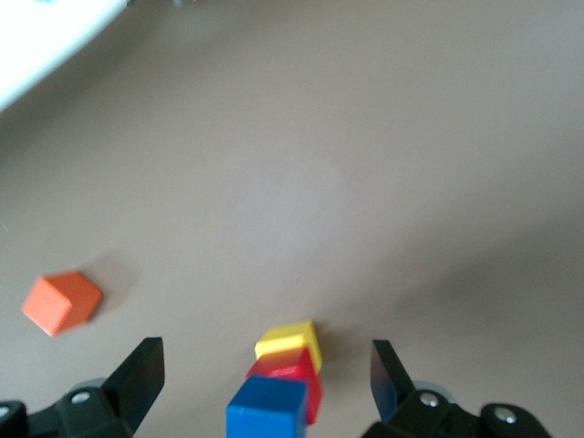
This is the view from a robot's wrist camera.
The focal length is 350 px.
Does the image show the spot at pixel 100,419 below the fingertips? Yes
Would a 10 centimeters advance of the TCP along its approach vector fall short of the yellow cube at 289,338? Yes
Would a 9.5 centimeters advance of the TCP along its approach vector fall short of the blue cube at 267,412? No
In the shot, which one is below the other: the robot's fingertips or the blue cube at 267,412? The blue cube at 267,412
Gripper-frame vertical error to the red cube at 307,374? 8.6 centimeters down
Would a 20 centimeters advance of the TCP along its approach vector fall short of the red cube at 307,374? No
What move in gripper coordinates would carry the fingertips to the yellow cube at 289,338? 0.8 centimeters right, then 7.1 centimeters down, then 16.2 centimeters forward
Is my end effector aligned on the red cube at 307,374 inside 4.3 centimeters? No
